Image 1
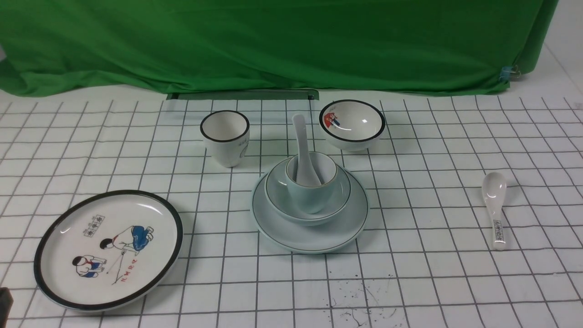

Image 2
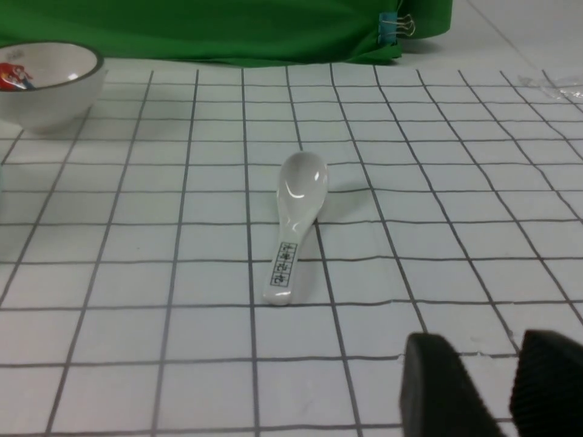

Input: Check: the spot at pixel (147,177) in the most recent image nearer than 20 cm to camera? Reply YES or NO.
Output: NO.
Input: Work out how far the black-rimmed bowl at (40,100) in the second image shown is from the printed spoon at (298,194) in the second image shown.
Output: 21.4 cm.
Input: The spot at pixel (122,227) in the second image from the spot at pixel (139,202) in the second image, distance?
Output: 3.1 cm.
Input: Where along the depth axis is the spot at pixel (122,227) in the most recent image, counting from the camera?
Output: 37.1 cm.
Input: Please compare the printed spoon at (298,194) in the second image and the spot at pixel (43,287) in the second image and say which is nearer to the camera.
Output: The spot at pixel (43,287) in the second image.
